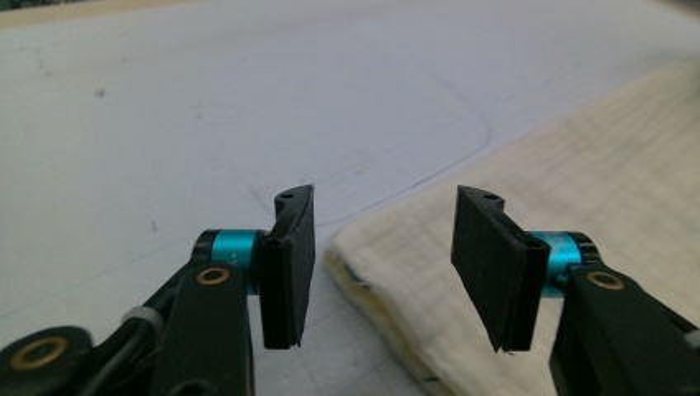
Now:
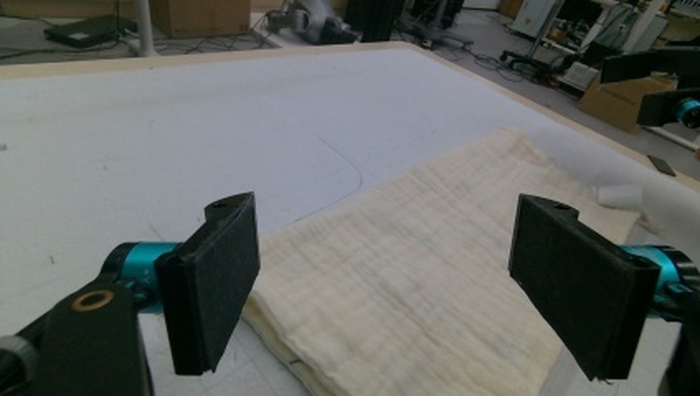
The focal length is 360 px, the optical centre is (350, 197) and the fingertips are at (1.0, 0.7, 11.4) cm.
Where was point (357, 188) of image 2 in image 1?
[486, 143]
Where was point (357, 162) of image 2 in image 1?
[487, 109]
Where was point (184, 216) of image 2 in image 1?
[284, 177]
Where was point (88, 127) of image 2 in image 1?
[179, 68]
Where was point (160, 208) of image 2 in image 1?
[259, 166]
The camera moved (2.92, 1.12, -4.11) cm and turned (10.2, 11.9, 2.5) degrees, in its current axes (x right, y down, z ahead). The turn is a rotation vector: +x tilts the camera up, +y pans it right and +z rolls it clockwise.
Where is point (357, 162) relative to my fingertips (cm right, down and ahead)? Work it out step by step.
Match in image 1: (487, 109)
Lens distortion: small
With the camera's turn undone = (487, 109) rotated by (-10.2, -11.9, -2.5) degrees = (402, 174)
Parallax in x = 402 - 357 = 45 px
Pixels from centre = 402 - 350 = 52 px
Depth = (focal length * move right - pixels from centre * move ahead) / parallax = (360 * 2.92 - 52 * (-4.11)) / 45 = (1051.2 - (-213.72)) / 45 = 1264.92 / 45 = 28.1 cm
Right of the camera = (x - centre x) * depth / focal length = (357 - 350) * 28.1 / 360 = 0.5 cm
Down from the camera = (y - centre y) * depth / focal length = (162 - 197) * 28.1 / 360 = -2.7 cm
Offset = (right, down, depth) - fingertips = (0.5, -2.7, 28.1) - (1.0, 0.7, 11.4) = (-0.5, -3.4, 16.7) cm
Between the fingers? no
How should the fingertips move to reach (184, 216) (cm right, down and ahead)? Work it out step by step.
Match in image 1: (284, 177)
Lens distortion: small
With the camera's turn undone = (284, 177) rotated by (-10.2, -11.9, -2.5) degrees = (202, 247)
Parallax in y = 247 - 216 = 31 px
Pixels from centre = 247 - 197 = 50 px
Depth = (focal length * move down - pixels from centre * move ahead) / parallax = (360 * 1.12 - 50 * (-4.11)) / 31 = (403.2 - (-205.5)) / 31 = 608.7 / 31 = 19.6 cm
Right of the camera = (x - centre x) * depth / focal length = (184 - 350) * 19.6 / 360 = -9.0 cm
Down from the camera = (y - centre y) * depth / focal length = (216 - 197) * 19.6 / 360 = 1.0 cm
Offset = (right, down, depth) - fingertips = (-9.0, 1.0, 19.6) - (1.0, 0.7, 11.4) = (-10.0, 0.3, 8.2) cm
Between the fingers? no
